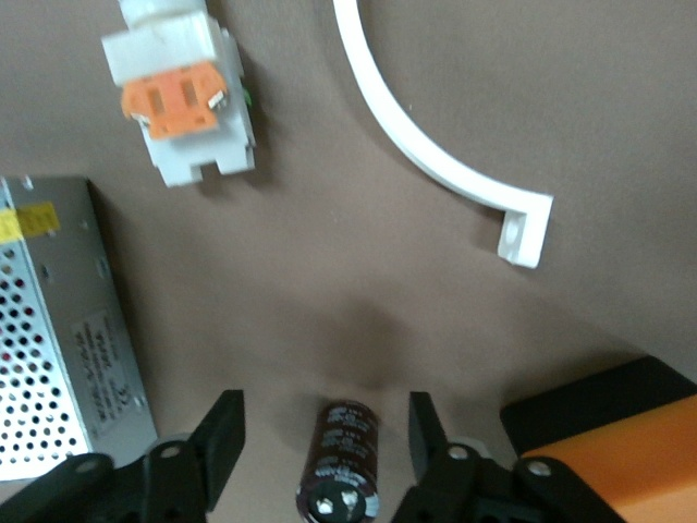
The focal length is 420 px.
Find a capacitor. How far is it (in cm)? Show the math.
Location: (343, 469)
Edges: (307, 461), (377, 461)
Span in the image = 377 − 307 = 70 px
Real span ≈ 2.6 cm
Distance = focal length × real span / span in the image = 420 × 2.6 / 70 = 15.6 cm
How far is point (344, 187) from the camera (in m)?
0.166
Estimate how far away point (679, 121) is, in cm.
15.2
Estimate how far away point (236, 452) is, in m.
0.150
